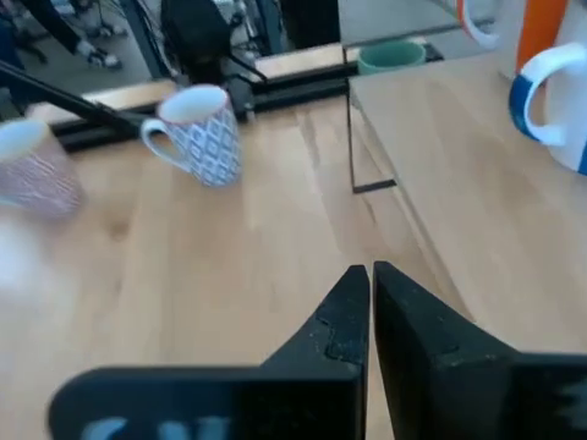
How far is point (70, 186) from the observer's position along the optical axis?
1.732 ft

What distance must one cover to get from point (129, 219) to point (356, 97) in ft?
1.06

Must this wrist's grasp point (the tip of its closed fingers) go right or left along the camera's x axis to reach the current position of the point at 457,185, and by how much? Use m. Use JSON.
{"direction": "right", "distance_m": 0.089}

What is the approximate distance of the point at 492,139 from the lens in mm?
282

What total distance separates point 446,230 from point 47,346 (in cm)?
38.7

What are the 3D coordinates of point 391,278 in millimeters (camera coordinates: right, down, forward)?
(24, 14, 95)

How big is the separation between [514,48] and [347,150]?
25.4cm

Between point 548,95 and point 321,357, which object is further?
point 548,95

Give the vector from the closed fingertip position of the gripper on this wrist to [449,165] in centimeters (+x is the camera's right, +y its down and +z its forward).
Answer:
(8.9, -5.7, 16.3)

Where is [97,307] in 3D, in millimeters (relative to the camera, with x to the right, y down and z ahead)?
(-200, 90, 426)

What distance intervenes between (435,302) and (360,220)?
371 millimetres

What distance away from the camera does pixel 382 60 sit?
0.52 meters

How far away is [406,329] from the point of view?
0.07m

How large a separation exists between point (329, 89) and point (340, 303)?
1.979 feet

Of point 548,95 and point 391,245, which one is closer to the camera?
point 548,95

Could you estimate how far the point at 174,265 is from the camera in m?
0.45

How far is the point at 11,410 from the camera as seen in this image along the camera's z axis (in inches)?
14.29

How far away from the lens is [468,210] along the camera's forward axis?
0.786ft

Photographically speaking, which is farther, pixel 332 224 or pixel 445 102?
pixel 332 224

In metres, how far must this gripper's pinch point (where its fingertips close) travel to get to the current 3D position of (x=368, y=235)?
0.33

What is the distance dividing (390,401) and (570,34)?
24.1 centimetres

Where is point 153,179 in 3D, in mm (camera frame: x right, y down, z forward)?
(-191, -56, 567)

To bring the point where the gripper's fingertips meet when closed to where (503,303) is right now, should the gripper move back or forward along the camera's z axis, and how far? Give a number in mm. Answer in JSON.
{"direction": "forward", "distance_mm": 87}

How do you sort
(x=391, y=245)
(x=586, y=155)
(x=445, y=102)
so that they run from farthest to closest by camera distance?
(x=391, y=245) → (x=445, y=102) → (x=586, y=155)

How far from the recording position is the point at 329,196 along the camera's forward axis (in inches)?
19.05

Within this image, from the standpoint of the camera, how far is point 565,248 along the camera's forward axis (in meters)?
0.21

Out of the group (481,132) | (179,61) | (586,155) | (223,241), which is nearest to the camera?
(586,155)
